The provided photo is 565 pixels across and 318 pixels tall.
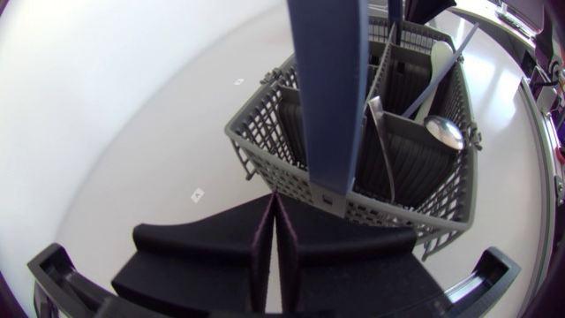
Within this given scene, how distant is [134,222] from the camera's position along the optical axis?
240 millimetres

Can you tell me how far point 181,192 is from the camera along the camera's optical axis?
0.253 m

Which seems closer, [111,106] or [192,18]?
[111,106]

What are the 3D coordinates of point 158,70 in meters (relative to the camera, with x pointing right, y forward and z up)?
(-0.328, 0.472, 0.209)

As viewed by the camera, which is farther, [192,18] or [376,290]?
[192,18]

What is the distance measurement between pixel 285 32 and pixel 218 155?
0.397 m

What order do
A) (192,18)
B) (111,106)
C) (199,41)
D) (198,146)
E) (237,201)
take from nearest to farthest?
(237,201) < (198,146) < (111,106) < (192,18) < (199,41)

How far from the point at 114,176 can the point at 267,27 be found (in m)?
0.574

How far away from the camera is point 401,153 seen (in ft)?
0.418

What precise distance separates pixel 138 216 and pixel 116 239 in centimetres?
6.9

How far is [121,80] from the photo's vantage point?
0.393m

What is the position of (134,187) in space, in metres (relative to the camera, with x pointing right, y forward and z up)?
(-0.245, 0.284, -0.077)

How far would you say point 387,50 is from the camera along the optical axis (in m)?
0.144

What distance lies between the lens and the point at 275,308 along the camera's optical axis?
14.1 cm

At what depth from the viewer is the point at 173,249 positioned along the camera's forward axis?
0.040 meters

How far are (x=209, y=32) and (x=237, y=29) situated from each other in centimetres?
10.4

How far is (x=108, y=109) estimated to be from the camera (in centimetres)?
38.6

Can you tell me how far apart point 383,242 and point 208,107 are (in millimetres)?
360

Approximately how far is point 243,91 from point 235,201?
0.684ft

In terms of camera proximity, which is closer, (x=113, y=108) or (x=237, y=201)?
(x=237, y=201)

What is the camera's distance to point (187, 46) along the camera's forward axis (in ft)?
1.694

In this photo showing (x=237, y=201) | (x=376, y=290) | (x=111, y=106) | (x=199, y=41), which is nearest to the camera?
(x=376, y=290)

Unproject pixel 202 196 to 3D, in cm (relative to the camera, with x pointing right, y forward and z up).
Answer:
(-9.2, 24.1, -6.8)
